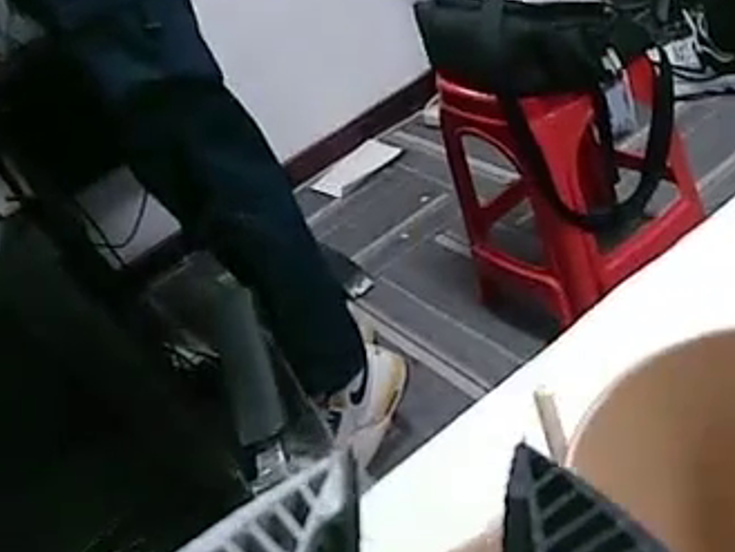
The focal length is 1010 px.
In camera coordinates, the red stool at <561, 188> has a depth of 130.7 centimeters.
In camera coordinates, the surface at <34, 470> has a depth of 61.0 centimeters.
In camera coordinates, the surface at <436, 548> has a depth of 41.0 centimeters.
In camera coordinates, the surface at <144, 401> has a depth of 62.1 centimeters.
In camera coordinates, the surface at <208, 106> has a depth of 108.0 centimeters.
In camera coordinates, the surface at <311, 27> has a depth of 213.6 centimeters.
